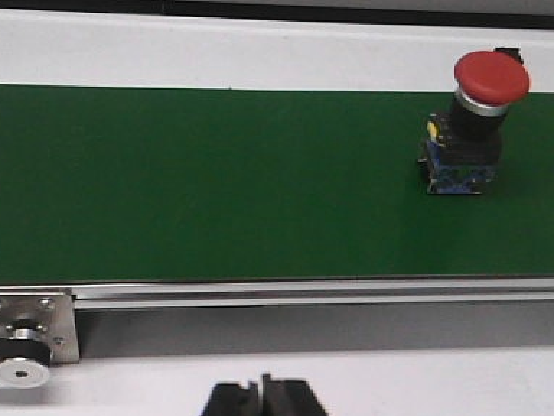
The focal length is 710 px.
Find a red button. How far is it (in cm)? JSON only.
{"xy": [491, 77], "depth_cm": 36.2}
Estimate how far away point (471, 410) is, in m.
0.401
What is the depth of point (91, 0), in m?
0.595
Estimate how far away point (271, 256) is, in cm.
36.6
